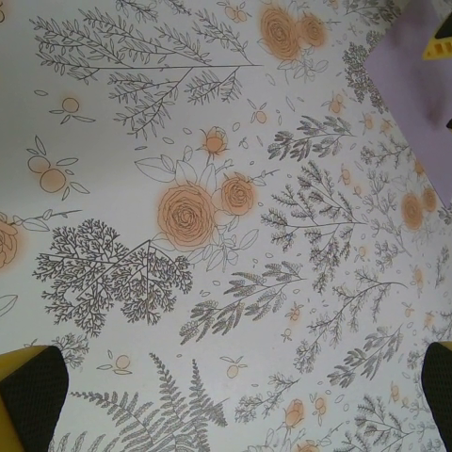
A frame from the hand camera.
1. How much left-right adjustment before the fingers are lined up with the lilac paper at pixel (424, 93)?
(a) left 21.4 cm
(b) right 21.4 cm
b
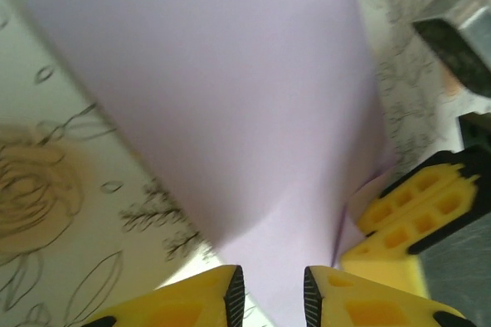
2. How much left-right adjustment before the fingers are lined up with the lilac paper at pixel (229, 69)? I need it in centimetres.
left 1.4 cm
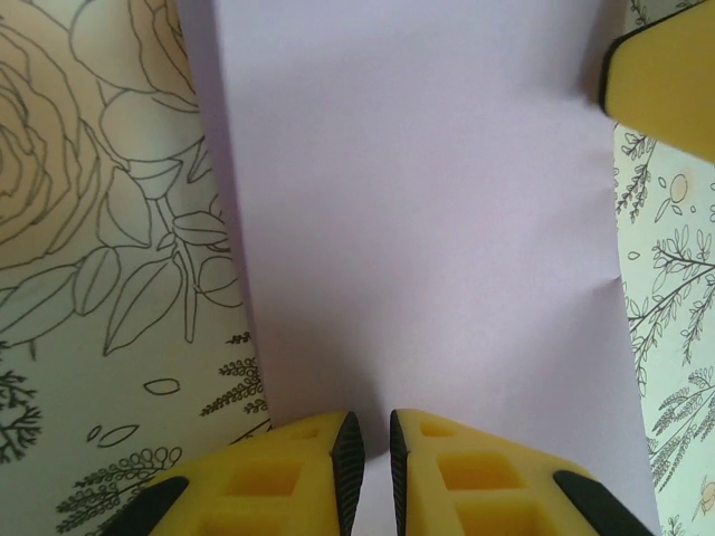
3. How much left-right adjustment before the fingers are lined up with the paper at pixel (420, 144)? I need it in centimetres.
right 1.0 cm
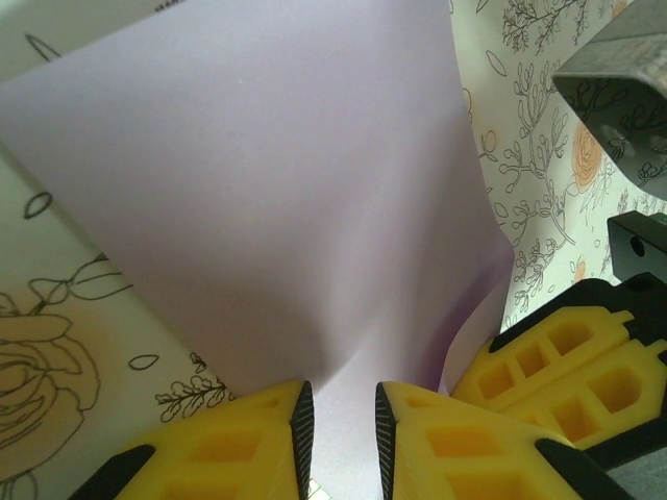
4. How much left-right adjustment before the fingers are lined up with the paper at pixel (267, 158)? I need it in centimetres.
left 1.5 cm
